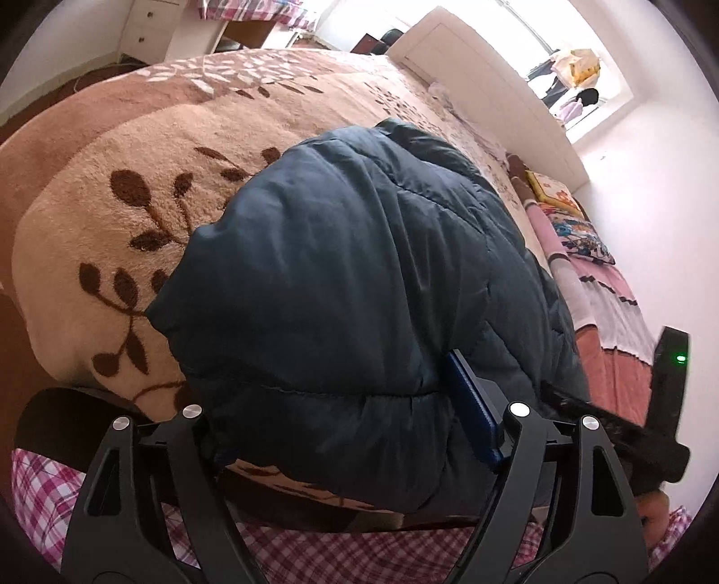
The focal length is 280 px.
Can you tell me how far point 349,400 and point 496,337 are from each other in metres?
0.092

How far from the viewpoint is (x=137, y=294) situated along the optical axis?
10.2 centimetres

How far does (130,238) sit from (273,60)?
1.424 ft

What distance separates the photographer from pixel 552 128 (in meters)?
1.311

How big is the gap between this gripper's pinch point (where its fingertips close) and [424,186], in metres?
0.097

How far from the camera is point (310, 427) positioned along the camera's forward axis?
6.3 centimetres

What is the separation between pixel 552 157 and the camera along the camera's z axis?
1.439 metres

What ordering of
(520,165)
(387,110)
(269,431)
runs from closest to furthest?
(269,431)
(387,110)
(520,165)

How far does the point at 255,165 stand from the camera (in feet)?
0.599

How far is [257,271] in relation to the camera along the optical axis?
6.4cm

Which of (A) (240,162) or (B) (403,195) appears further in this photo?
(A) (240,162)

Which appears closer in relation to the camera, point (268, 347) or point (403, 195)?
point (268, 347)

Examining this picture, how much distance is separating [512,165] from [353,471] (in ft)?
6.032

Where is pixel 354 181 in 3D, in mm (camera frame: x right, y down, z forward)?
(-1, -43, 104)

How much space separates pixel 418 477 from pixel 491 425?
1.40 inches

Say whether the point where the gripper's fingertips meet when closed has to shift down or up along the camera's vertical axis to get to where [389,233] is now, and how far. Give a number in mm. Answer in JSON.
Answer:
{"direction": "up", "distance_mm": 55}

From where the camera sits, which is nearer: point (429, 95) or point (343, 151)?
point (343, 151)

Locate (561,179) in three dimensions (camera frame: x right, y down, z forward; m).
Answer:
(1.555, -0.833, 1.525)

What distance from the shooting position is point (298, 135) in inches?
9.45

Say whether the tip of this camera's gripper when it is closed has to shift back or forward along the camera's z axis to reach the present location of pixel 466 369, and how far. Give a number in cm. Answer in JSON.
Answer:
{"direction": "back", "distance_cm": 3.8}

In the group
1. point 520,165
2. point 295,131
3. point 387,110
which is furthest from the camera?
point 520,165

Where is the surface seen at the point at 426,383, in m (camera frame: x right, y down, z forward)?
(0.025, 0.035, 0.094)

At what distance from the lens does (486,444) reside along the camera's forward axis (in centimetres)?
6.5

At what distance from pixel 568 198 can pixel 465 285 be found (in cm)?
172.1

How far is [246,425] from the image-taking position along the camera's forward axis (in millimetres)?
61

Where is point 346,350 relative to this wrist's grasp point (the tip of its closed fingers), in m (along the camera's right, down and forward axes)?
(-0.003, -0.018, -0.057)

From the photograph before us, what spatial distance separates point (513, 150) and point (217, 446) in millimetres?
2070
